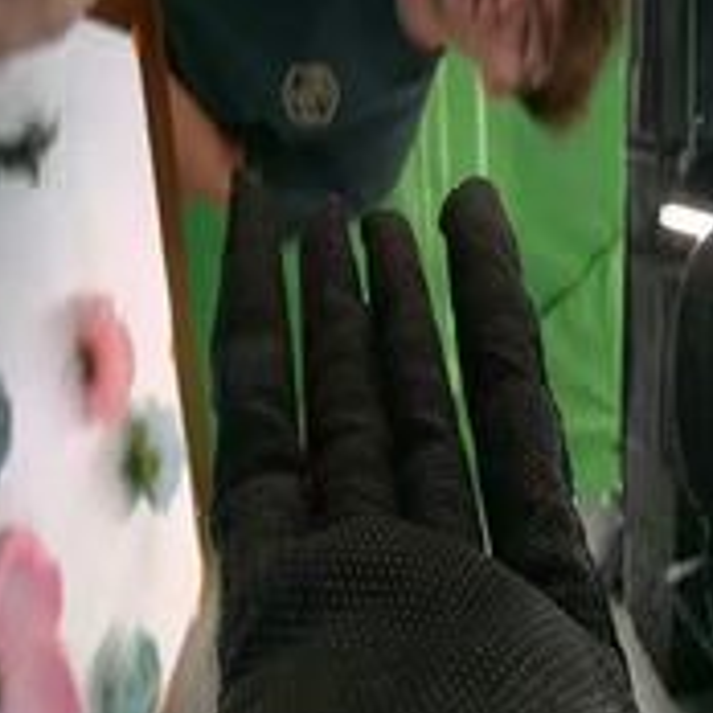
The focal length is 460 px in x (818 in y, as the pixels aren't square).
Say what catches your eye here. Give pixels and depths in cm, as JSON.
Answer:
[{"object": "teal flower", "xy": [124, 690], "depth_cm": 30.0}, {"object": "pale green flower", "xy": [149, 456], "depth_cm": 33.9}]

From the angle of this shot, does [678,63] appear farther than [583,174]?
Yes

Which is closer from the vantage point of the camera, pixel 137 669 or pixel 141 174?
pixel 137 669

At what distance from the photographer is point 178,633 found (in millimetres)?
411

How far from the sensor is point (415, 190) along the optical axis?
55.19 inches

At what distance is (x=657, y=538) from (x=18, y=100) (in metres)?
3.245

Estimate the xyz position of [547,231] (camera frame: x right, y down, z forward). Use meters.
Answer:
(0.600, -0.221, 1.399)

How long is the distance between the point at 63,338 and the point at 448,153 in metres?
1.235

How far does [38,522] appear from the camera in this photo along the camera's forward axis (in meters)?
0.263

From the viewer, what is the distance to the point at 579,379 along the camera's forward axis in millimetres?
1450

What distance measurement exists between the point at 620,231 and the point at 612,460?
1.413ft

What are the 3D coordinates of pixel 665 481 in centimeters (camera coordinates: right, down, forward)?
(181.6, 41.6, 257.4)

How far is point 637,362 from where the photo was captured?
105.70 inches

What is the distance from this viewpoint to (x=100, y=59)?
342 millimetres

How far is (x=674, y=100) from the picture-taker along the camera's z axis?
2284 millimetres

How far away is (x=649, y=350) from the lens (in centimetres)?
258.0

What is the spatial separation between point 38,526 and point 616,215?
5.002ft

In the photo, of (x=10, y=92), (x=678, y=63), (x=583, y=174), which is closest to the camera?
(x=10, y=92)
